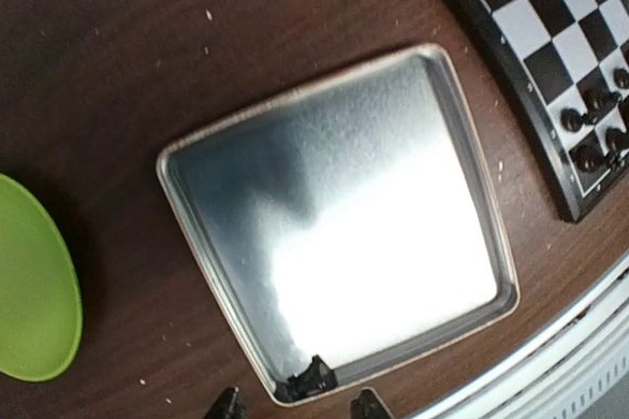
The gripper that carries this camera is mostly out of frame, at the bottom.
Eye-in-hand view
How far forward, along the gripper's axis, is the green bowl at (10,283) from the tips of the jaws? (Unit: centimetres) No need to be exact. 10 cm
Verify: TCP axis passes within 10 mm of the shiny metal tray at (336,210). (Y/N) N
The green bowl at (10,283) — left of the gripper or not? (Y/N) Y
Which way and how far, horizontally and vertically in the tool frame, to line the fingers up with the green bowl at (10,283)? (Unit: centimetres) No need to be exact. left: 20 cm / down: 4 cm
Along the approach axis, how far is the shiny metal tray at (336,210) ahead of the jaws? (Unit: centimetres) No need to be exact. 12 cm
